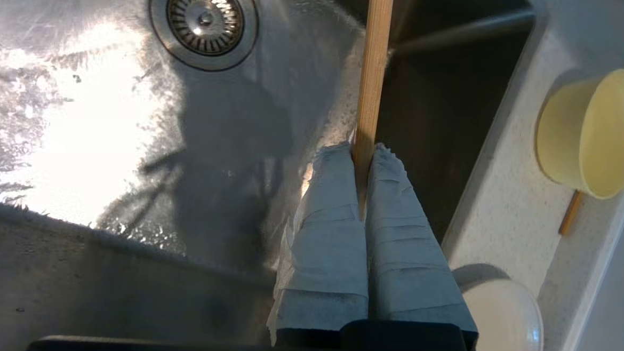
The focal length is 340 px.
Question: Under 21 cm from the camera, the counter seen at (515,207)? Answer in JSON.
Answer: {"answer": false}

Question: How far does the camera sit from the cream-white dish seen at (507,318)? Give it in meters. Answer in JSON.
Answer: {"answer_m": 0.334}

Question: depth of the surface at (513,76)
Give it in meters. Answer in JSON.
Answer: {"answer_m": 0.317}

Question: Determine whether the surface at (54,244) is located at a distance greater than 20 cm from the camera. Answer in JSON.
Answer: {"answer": true}

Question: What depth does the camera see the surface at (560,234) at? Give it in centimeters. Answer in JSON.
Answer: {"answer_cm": 37.4}

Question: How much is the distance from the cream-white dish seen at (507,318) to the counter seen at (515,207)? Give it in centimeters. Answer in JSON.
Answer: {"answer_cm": 11.2}

